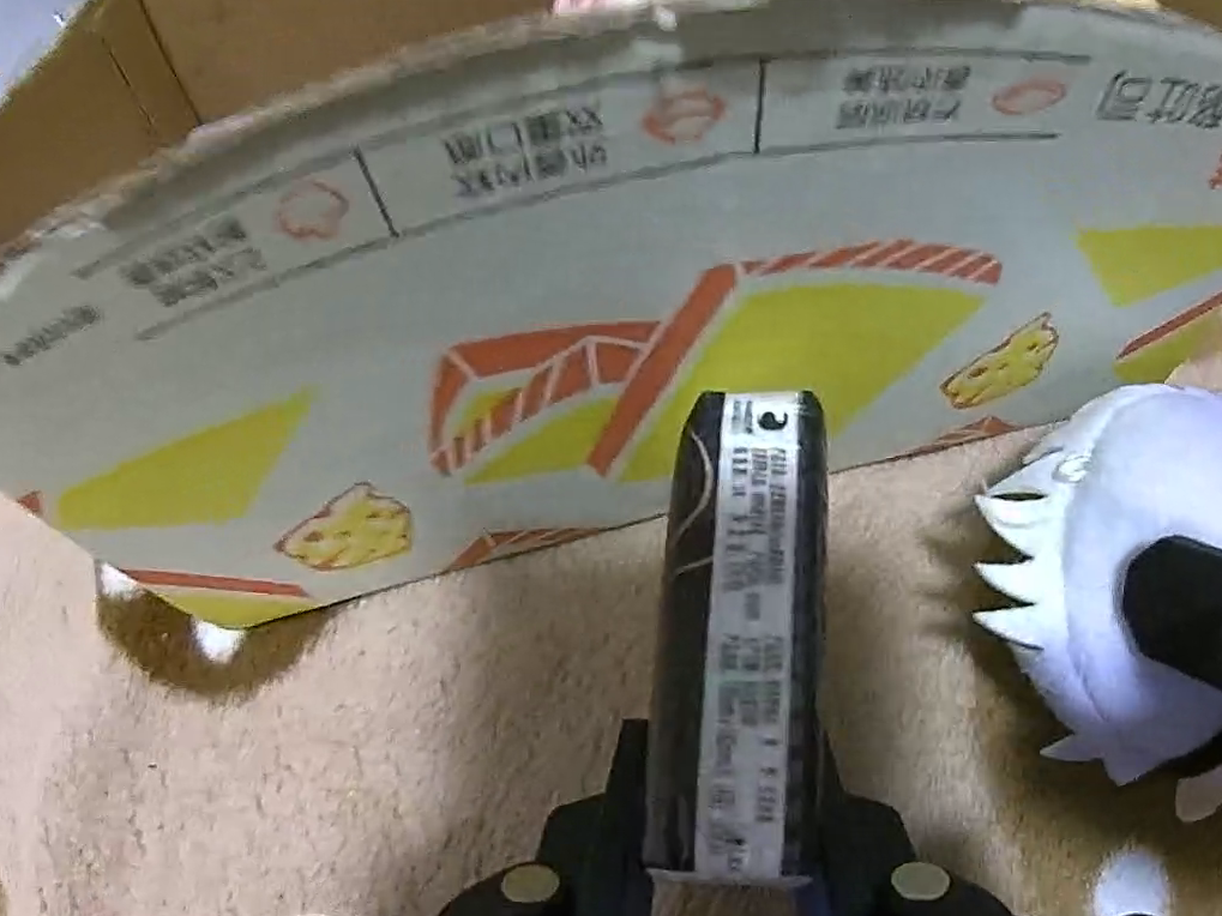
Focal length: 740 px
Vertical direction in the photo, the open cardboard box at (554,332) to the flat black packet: down.
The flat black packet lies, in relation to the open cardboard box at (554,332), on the right side of it in the image.
